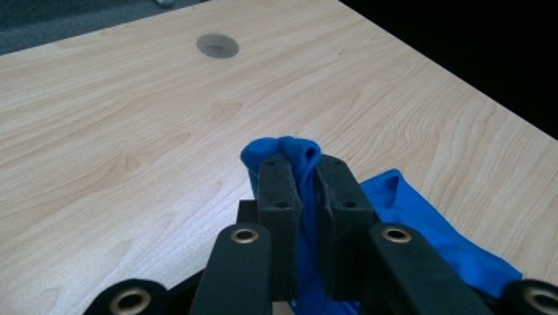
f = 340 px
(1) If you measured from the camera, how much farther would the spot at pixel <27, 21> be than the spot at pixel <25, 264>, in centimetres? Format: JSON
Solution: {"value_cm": 105}
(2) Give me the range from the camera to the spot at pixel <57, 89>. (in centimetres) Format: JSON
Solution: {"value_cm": 30}
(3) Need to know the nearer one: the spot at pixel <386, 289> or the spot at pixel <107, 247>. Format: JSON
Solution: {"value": "spot at pixel <386, 289>"}
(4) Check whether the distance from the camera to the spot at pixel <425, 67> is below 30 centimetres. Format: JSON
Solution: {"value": false}
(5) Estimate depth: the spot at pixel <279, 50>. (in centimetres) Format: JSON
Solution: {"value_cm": 42}
